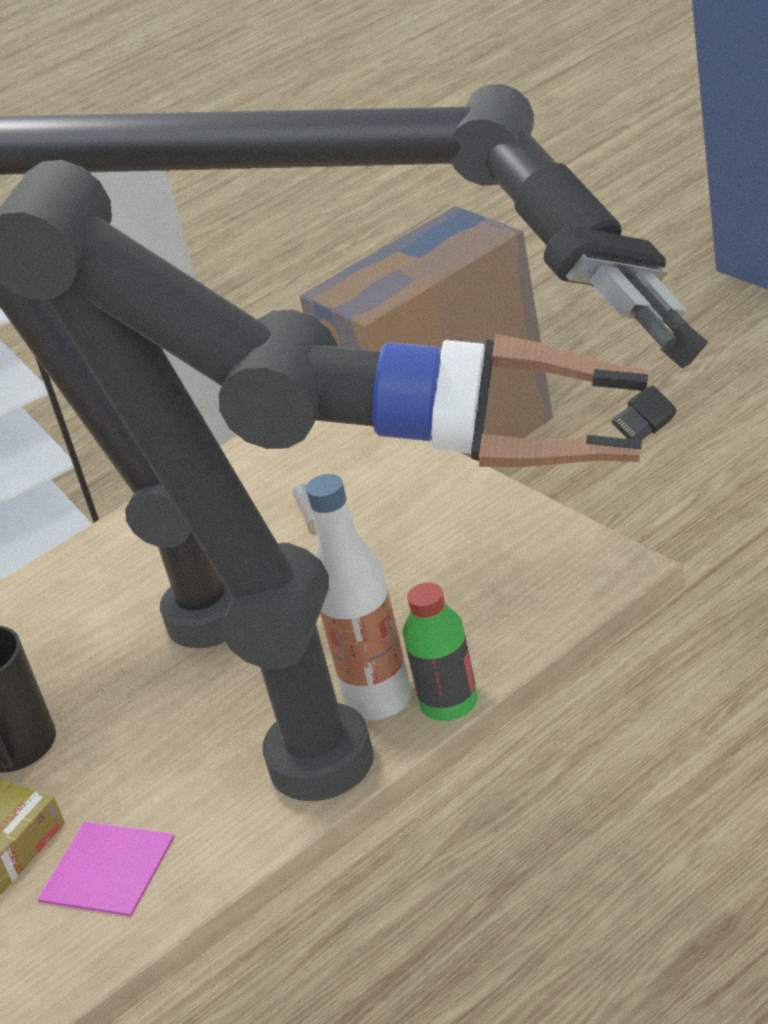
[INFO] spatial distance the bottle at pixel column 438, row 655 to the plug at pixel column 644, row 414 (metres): 0.35
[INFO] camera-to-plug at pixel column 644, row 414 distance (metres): 1.24
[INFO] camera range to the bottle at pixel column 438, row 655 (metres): 1.51
